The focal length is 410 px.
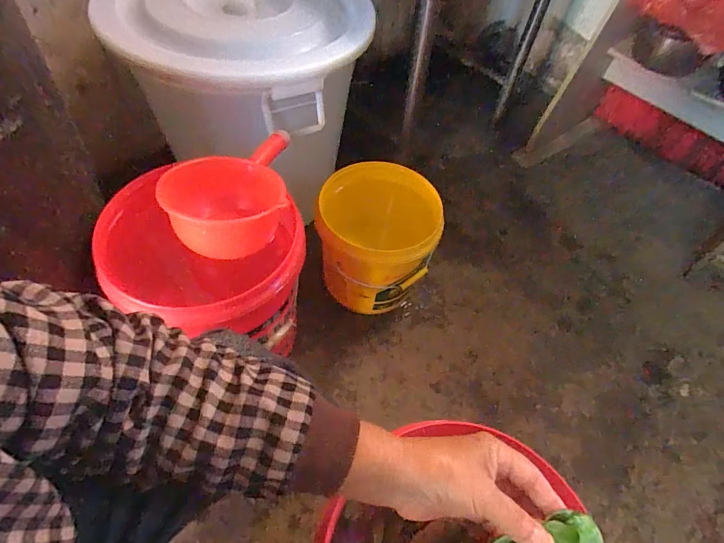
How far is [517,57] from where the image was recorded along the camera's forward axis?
1.270 meters

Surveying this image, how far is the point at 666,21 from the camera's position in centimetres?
96.0

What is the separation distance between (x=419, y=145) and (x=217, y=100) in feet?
2.760

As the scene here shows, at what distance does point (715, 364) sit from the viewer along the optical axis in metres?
0.978

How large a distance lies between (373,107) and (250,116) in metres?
0.584

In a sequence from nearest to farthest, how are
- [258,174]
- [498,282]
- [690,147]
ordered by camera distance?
1. [258,174]
2. [498,282]
3. [690,147]

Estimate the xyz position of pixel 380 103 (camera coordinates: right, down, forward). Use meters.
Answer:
(0.053, -0.490, 1.206)

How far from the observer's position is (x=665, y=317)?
1060mm

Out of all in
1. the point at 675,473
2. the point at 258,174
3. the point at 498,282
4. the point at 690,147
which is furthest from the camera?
the point at 690,147

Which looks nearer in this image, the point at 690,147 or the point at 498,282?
the point at 498,282

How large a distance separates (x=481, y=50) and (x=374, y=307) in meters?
0.935

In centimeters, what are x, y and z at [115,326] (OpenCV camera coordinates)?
(-17.2, 3.9, 28.7)

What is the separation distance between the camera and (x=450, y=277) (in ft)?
3.450

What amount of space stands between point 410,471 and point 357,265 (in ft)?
1.765

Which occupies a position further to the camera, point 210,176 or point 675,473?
point 675,473

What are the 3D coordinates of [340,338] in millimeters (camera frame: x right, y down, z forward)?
(-49, 153, 947)

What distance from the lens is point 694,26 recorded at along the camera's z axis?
94.2 centimetres

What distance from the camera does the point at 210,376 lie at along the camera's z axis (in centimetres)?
30.8

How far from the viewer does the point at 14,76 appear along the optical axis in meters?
0.464

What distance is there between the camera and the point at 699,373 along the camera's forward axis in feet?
3.153

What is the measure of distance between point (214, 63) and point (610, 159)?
130.4 cm

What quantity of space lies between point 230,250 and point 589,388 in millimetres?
814
